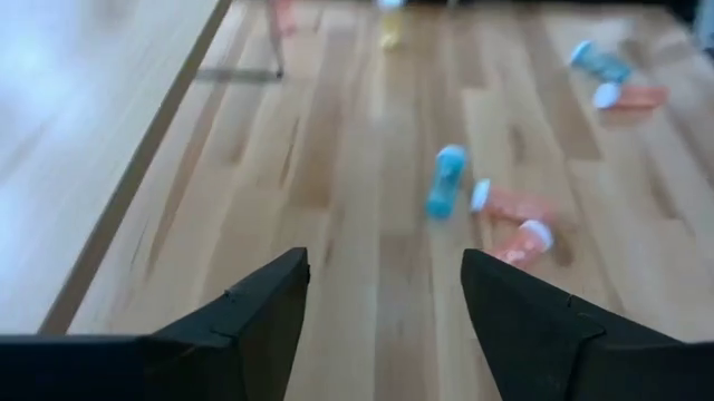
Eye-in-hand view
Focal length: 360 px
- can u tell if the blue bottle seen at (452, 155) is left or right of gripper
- right
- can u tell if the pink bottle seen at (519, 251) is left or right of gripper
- right
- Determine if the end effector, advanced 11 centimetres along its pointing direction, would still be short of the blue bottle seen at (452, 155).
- yes
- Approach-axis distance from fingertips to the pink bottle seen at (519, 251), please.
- roughly 7 inches
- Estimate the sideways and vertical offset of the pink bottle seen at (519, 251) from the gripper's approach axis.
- 5 inches to the right, 3 inches down
